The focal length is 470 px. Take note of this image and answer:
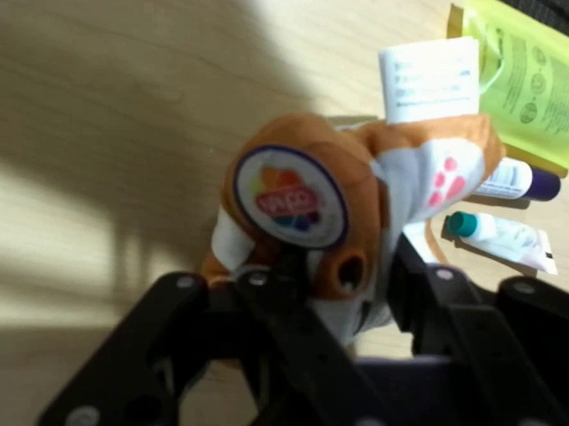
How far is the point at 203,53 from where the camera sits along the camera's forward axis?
0.617 feet

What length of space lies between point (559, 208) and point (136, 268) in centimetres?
23.1

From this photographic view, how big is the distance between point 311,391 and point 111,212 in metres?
0.129

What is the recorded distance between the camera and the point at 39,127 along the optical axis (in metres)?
0.169

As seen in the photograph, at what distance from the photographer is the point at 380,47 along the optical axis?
218 mm

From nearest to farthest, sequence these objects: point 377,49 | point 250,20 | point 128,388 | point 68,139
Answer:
point 128,388 < point 68,139 < point 250,20 < point 377,49

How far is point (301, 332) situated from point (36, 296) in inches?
4.96

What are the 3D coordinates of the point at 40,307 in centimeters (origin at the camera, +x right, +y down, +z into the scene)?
(-9.4, 3.6, 17.6)

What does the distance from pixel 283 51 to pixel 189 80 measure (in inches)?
1.68

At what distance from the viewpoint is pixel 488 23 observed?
22.4cm

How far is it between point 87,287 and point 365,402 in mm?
140

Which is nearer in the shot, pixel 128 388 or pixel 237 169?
pixel 128 388

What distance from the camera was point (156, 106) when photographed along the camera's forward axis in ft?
0.602

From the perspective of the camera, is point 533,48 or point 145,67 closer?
point 145,67

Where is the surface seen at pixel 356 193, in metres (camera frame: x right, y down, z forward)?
(0.020, -0.005, 0.132)

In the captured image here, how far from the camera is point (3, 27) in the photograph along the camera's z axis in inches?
6.33

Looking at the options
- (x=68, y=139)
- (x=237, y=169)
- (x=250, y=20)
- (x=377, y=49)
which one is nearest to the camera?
(x=237, y=169)

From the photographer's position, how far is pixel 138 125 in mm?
181

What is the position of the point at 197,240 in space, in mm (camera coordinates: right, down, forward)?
(-37, 12, 195)

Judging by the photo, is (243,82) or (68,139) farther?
(243,82)

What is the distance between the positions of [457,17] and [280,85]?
9.7 cm

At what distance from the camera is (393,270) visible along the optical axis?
15.2 centimetres

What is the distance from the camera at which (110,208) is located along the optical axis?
0.595ft
